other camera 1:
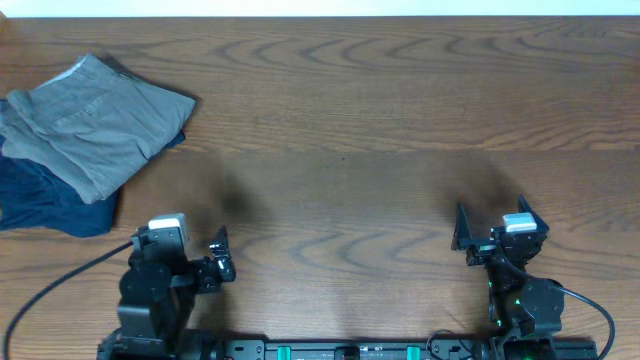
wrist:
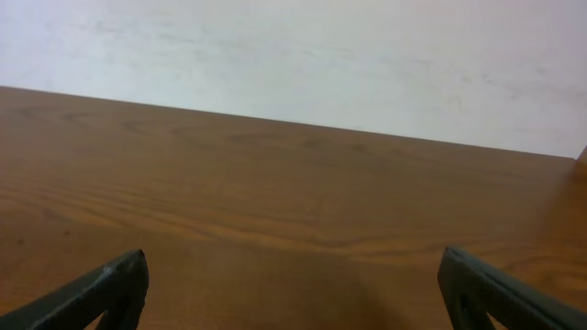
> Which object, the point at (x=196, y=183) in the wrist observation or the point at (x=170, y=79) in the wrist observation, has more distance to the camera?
The point at (x=170, y=79) in the wrist observation.
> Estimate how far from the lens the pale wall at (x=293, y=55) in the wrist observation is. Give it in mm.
550 millimeters.
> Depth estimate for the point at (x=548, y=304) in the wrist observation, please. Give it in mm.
63 millimeters.
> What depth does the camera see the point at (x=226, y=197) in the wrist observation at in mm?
384 millimeters.
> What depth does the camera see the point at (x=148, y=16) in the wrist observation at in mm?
539 millimeters.
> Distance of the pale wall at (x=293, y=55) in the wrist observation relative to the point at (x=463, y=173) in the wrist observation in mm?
362 millimeters.
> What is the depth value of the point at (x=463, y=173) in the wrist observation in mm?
499 millimeters.
